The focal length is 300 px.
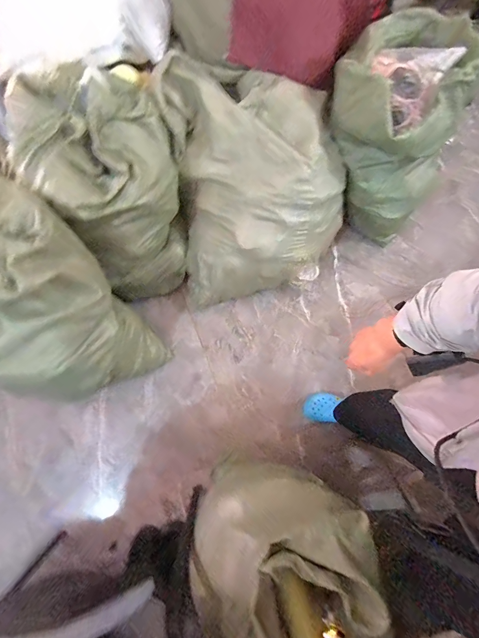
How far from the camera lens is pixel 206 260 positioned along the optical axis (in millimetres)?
1130

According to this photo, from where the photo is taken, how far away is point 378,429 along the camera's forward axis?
101.4 cm

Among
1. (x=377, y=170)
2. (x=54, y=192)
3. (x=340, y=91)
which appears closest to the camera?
(x=54, y=192)

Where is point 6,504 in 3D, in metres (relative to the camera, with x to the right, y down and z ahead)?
(-0.883, 0.703, 1.170)

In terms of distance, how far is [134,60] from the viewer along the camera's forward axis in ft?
3.440

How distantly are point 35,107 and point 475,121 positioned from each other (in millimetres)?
1994

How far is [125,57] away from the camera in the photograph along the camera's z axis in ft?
3.394

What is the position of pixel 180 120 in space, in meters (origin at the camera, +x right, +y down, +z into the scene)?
(-0.190, -0.642, 0.954)

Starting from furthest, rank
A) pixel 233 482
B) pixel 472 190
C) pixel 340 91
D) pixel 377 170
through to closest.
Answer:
1. pixel 472 190
2. pixel 233 482
3. pixel 377 170
4. pixel 340 91

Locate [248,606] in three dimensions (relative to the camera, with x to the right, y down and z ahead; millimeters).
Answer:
(19, 577, 617)

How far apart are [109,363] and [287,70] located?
1143mm

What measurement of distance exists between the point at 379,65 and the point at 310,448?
1.306 m

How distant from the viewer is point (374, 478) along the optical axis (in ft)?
3.552

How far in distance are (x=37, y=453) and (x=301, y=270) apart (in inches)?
48.97

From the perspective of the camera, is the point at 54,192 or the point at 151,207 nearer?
the point at 54,192

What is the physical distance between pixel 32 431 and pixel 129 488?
43.9 cm

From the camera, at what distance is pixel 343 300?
1.318 metres

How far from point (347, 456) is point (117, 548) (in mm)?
887

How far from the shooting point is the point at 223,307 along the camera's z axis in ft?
4.307

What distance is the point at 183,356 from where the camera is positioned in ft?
4.061

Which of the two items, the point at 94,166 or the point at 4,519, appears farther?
the point at 4,519

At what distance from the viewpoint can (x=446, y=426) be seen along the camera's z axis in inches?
14.67

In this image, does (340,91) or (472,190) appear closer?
(340,91)
